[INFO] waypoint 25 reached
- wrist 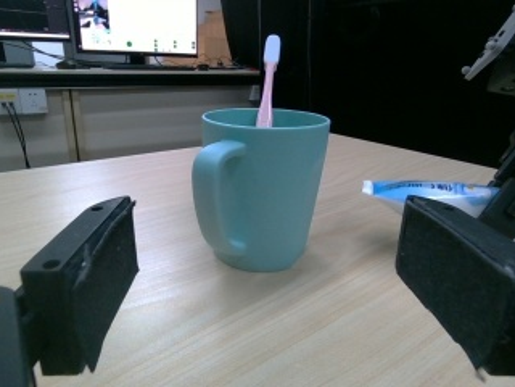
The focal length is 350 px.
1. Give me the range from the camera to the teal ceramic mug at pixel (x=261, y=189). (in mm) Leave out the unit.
212
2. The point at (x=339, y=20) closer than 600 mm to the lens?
no
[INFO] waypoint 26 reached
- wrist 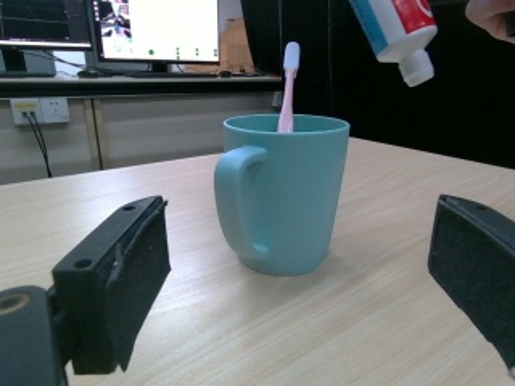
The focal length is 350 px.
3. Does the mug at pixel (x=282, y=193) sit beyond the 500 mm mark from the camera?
no
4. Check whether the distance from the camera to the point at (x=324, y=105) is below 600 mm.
no
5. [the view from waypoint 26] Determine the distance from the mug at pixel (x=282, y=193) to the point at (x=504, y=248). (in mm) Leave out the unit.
149
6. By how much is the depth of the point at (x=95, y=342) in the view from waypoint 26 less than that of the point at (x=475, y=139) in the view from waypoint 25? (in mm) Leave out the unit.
1017
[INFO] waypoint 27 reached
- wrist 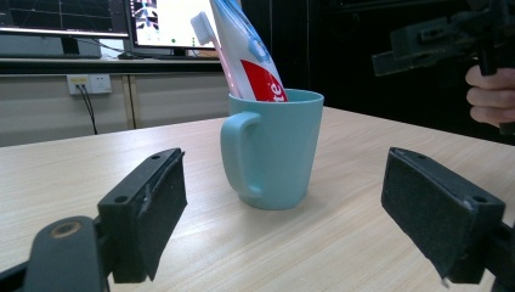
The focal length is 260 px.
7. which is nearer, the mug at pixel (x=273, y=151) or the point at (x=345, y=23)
mug at pixel (x=273, y=151)
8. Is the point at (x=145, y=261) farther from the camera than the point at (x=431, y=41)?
no
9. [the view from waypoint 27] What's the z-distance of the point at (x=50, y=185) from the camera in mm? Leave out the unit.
277
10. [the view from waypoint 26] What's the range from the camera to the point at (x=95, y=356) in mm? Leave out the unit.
67
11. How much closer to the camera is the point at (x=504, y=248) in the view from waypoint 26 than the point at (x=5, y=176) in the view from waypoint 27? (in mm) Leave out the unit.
223
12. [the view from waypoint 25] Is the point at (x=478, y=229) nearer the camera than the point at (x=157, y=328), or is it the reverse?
point at (x=478, y=229)
